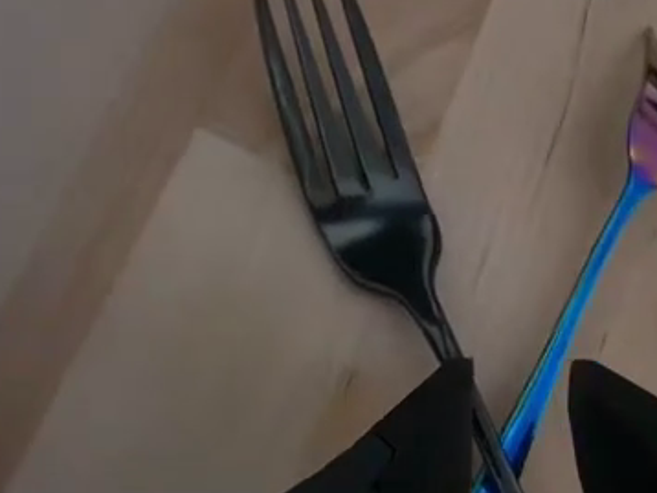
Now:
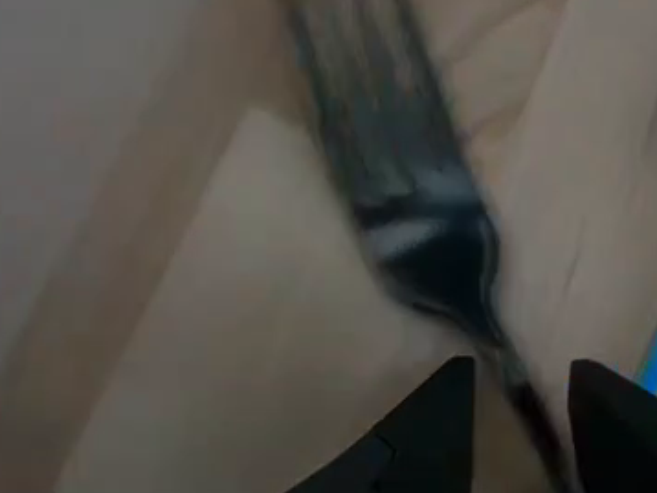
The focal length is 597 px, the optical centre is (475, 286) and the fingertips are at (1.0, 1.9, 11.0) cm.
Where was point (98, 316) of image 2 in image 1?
[62, 309]
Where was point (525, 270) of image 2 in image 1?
[448, 265]
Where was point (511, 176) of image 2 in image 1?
[432, 187]
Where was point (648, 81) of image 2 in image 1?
[552, 106]
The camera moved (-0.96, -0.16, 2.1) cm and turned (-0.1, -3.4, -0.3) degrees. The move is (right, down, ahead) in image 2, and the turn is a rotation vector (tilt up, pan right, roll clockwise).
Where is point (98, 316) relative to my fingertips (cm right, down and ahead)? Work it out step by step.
Same point in image 1: (62, 309)
Lens distortion: small, but the point shifts too little to triangulate reliably
Depth ≈ 9.2 cm
Right of the camera = (x - centre x) × depth / focal length = (98 - 475) × 9.2 / 597 = -5.8 cm
Down from the camera = (y - centre y) × depth / focal length = (316 - 286) × 9.2 / 597 = 0.5 cm
From the fingertips = (right, down, depth) - fingertips = (-5.8, 0.5, 9.2) - (1.0, 1.9, 11.0) = (-6.8, -1.4, -1.8) cm
Would closing now pinch that exact spot? no
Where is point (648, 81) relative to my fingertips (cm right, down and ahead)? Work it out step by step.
Same point in image 1: (552, 106)
Lens distortion: small
Without the rotation = (552, 106) rotated by (0.1, 3.4, 0.3) degrees = (589, 104)
Shift in x = 589 - 648 = -59 px
Pixels from centre = 589 - 475 = 114 px
Depth = (focal length × move right - pixels from centre × move ahead) / shift = (597 × (-0.96) - 114 × 2.1) / (-59) = (-573.12 - 239.4) / (-59) = -812.52 / (-59) = 13.8 cm
Right of the camera = (x - centre x) × depth / focal length = (648 - 475) × 13.8 / 597 = 4.0 cm
Down from the camera = (y - centre y) × depth / focal length = (81 - 286) × 13.8 / 597 = -4.7 cm
From the fingertips = (right, down, depth) - fingertips = (4.0, -4.7, 13.8) - (1.0, 1.9, 11.0) = (3.0, -6.6, 2.8) cm
Would closing now pinch that exact spot? no
